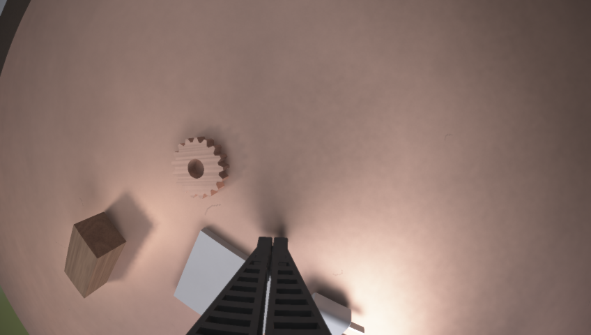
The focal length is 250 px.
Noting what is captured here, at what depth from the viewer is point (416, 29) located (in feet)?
0.37

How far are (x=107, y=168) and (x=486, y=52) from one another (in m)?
0.28

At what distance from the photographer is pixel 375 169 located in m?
0.13

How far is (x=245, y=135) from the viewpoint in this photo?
5.50 inches

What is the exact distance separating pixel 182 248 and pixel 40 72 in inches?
10.76

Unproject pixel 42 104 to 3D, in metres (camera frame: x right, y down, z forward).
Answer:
(-0.284, -0.071, 0.177)

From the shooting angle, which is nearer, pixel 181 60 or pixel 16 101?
pixel 181 60

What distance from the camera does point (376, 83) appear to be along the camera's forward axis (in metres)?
0.12

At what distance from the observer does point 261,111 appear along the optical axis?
0.14m

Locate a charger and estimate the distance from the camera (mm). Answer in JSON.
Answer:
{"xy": [336, 315], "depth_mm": 133}

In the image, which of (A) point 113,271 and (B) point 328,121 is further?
(A) point 113,271

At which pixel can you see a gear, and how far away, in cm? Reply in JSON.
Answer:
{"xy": [209, 162], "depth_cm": 13.7}

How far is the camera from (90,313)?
8.77 inches

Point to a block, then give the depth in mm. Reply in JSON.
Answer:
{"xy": [93, 252], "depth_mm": 140}

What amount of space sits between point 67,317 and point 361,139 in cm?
52.1

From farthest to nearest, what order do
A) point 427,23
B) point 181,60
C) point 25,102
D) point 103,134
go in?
point 25,102 → point 103,134 → point 181,60 → point 427,23

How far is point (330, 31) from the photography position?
0.12 meters

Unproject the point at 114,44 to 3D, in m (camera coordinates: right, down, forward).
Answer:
(-0.142, -0.096, 0.147)

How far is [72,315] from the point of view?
24.6 centimetres

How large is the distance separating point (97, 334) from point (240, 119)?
0.39 metres
